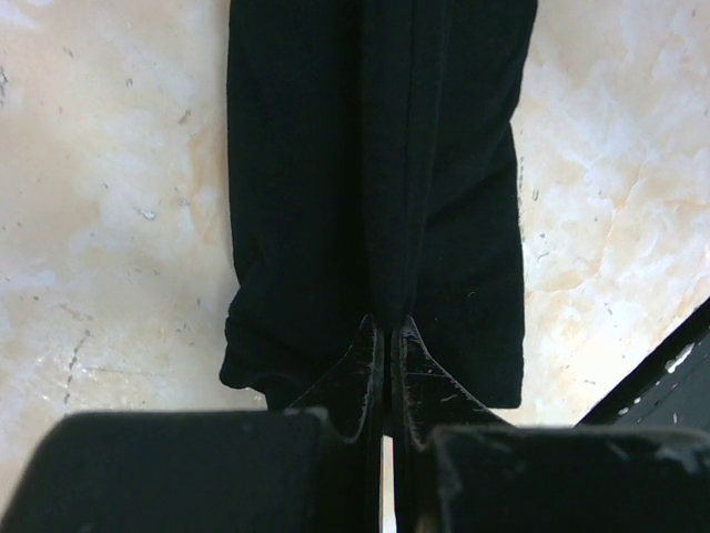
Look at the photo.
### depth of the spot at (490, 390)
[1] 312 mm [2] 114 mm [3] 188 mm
3

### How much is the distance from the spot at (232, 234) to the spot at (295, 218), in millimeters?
22 mm

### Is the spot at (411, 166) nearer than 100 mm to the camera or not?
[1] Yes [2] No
2

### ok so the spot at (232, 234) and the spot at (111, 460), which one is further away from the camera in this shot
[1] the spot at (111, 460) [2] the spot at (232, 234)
2

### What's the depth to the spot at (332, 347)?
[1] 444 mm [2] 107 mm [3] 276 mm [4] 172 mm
4

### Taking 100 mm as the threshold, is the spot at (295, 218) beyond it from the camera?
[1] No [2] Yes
2

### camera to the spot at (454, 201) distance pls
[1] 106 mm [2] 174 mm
2

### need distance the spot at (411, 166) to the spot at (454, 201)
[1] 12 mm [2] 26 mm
2

